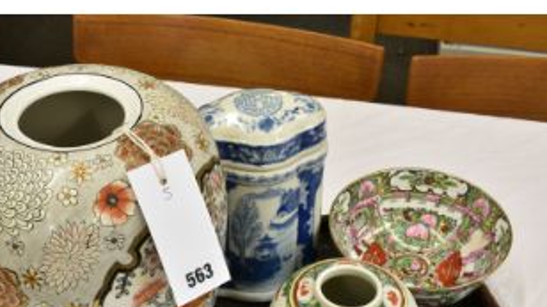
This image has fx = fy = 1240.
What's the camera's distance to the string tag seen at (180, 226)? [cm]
It's roughly 76.4 cm from the lens.
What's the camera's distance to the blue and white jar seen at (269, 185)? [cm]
It's roughly 88.3 cm from the lens.
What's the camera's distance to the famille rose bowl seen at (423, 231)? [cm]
It's roughly 100.0 cm from the lens.
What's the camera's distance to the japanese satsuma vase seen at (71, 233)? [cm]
It's roughly 73.7 cm from the lens.
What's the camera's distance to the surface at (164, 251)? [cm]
It's roughly 75.8 cm from the lens.
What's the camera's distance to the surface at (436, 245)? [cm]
It's roughly 99.2 cm from the lens.
